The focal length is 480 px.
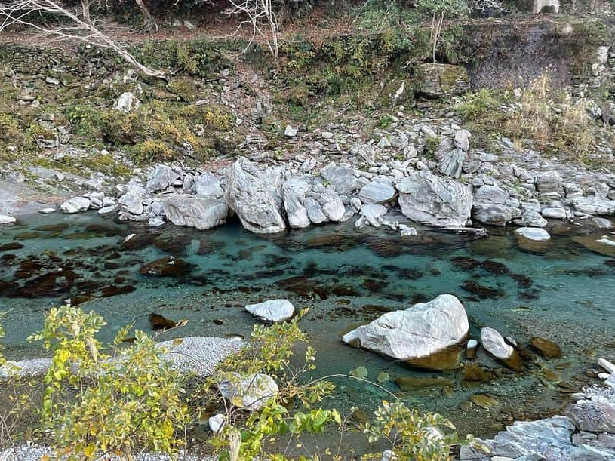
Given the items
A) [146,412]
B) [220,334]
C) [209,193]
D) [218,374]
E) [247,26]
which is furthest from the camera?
[247,26]

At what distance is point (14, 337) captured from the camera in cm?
656

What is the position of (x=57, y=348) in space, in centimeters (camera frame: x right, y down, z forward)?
(-120, 57, 228)

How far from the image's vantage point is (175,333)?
6.73 meters

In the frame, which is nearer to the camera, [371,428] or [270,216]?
[371,428]

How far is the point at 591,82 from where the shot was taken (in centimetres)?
1635

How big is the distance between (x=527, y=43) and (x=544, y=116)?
4594mm

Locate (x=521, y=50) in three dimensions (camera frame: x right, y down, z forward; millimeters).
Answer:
(7748, -6547, 17455)

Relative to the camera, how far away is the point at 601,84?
52.9 ft

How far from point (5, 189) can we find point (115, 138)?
3731 mm

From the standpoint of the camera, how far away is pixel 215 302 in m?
7.72

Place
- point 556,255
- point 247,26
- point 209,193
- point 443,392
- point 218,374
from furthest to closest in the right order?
point 247,26
point 209,193
point 556,255
point 443,392
point 218,374

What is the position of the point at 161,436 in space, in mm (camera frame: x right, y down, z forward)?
(-660, 933, 2158)

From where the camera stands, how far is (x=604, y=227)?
10792 mm

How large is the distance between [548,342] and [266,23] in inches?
734

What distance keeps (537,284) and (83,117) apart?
14.1 metres

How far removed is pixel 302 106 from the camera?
17796 millimetres

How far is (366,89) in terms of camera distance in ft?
57.8

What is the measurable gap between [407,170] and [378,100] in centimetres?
471

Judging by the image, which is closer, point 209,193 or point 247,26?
point 209,193

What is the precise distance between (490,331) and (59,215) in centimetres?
1044

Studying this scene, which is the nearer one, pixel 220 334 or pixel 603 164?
pixel 220 334

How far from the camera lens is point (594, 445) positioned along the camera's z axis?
4317 millimetres
